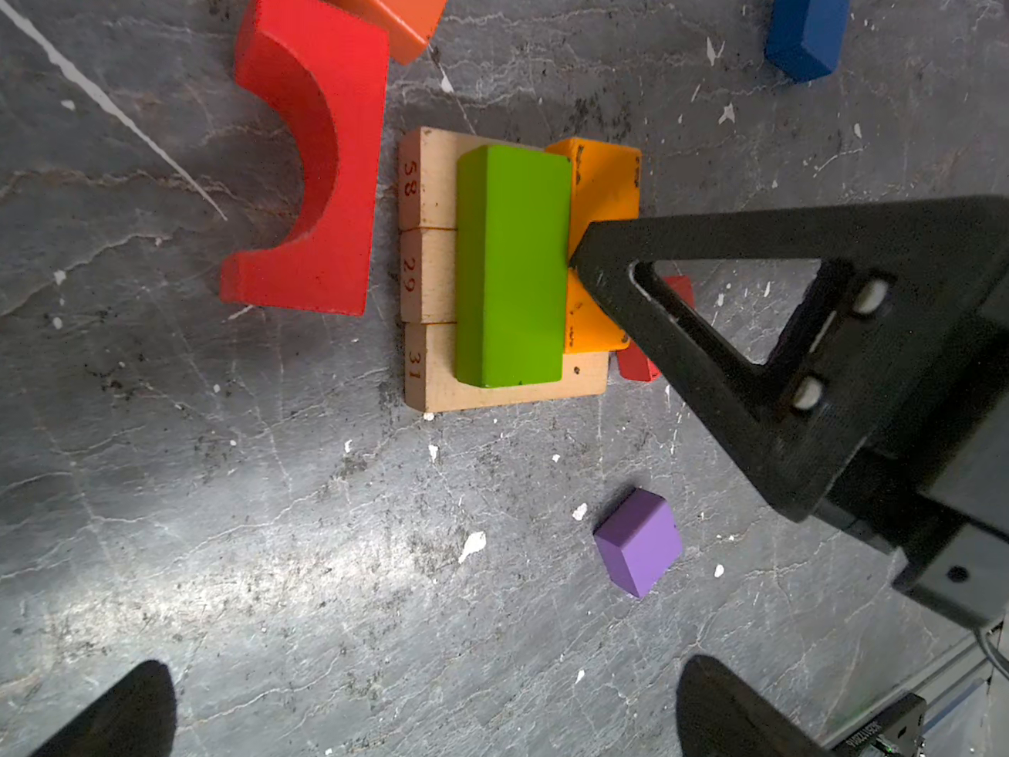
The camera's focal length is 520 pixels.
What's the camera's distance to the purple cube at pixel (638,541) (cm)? 20.8 cm
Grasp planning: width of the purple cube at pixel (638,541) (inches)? 1.4 in
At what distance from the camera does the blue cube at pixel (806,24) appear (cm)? 21.2 cm
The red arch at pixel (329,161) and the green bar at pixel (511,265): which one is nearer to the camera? the red arch
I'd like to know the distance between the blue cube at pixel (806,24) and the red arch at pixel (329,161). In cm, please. 22.1 cm
